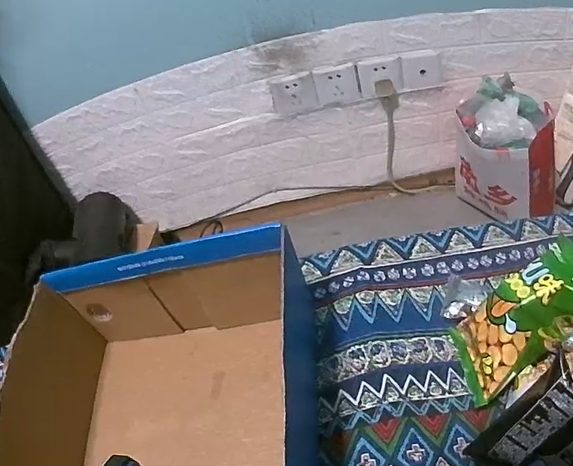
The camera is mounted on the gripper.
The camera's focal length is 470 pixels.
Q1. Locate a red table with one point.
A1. not visible

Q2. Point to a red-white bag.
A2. (502, 156)

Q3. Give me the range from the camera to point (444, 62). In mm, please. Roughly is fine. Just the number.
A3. 871

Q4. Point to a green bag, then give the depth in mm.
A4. (537, 318), 289 millimeters

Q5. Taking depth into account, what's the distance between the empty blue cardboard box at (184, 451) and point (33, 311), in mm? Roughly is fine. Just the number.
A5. 177

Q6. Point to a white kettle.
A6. not in frame

